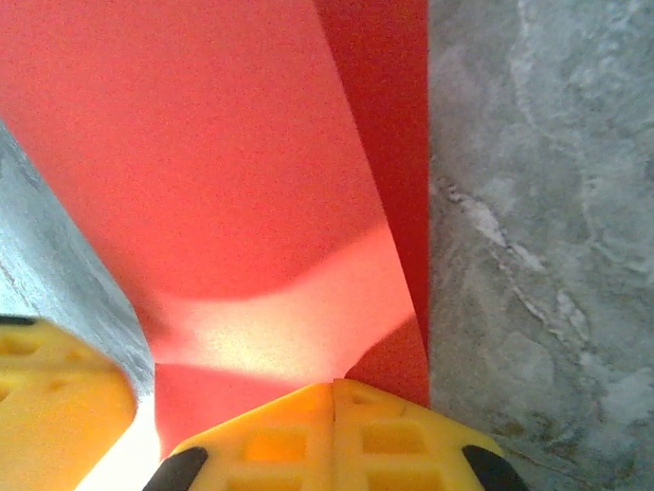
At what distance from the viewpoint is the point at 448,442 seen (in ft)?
0.21

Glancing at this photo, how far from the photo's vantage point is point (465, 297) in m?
0.07

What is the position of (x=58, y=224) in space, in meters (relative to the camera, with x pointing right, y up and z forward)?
(-0.105, 0.008, 0.161)

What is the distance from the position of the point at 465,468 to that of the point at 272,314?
0.05 m

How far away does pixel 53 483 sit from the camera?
0.09 m

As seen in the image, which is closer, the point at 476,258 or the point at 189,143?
the point at 476,258

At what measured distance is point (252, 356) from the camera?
10.8 cm

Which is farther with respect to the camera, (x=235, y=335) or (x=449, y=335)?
(x=235, y=335)

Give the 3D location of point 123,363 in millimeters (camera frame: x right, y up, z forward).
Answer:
(-82, -48, 167)

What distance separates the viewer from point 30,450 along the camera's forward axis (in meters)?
0.09

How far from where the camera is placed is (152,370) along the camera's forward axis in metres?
0.15

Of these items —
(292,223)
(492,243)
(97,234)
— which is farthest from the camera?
(97,234)

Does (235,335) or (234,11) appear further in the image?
(235,335)

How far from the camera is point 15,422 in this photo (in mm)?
86

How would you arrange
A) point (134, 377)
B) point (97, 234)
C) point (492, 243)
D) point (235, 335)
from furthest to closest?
point (134, 377)
point (97, 234)
point (235, 335)
point (492, 243)

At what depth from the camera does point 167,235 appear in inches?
4.47

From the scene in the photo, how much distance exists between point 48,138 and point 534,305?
15.7 cm

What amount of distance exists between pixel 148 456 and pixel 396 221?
17.6 centimetres

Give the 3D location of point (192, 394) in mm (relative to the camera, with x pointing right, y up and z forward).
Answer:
(-44, -49, 135)

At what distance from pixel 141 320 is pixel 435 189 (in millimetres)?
116

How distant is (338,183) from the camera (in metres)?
0.07

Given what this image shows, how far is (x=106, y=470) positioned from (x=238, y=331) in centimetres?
19.2
